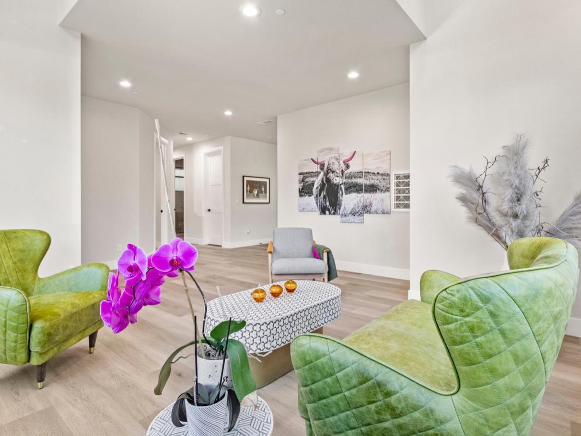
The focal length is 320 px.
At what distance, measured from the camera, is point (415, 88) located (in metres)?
3.31

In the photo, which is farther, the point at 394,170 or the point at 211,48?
the point at 394,170

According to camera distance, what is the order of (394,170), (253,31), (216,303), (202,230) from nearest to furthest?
1. (216,303)
2. (253,31)
3. (394,170)
4. (202,230)

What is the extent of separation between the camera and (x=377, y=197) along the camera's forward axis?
4.72 metres

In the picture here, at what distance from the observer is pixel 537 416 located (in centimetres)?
164

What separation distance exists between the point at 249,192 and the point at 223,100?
10.3 ft

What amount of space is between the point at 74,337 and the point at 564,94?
157 inches

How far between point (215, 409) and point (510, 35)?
3.54 meters

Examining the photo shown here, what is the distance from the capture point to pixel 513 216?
8.24ft

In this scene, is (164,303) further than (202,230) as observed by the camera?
No

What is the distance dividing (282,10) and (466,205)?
92.8 inches

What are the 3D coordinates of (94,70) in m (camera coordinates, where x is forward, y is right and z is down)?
(3.91, -2.41, -1.81)

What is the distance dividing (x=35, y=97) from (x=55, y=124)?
26 cm

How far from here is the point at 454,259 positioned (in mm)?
3114

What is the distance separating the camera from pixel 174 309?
3.25 m

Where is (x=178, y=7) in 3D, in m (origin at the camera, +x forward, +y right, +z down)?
(2.68, -0.94, -1.77)

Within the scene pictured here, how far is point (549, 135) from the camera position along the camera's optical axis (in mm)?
2611

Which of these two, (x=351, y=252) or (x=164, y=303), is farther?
(x=351, y=252)

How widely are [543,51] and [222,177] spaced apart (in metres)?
6.28

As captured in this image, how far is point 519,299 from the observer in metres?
0.75

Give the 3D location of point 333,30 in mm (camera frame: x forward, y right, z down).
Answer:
(3040, 412, -1795)

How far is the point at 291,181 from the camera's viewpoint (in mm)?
5774

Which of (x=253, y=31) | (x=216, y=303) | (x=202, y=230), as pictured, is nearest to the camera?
(x=216, y=303)
